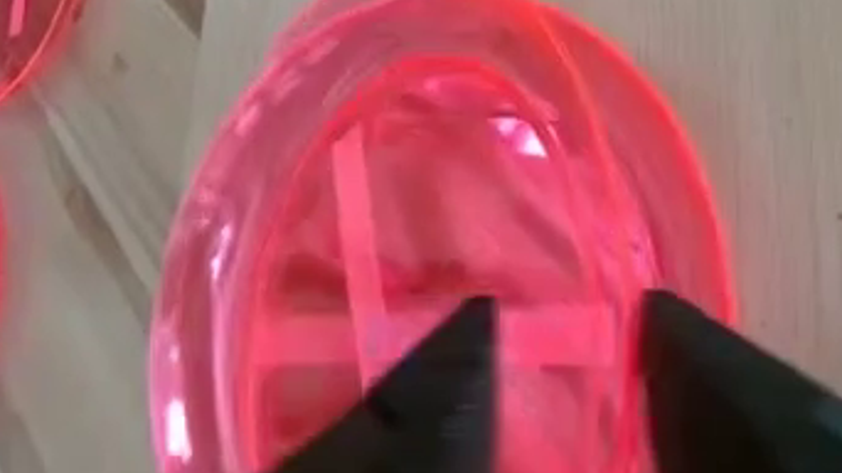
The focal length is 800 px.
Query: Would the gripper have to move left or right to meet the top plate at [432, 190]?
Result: left
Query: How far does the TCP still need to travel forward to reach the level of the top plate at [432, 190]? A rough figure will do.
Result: 3 inches
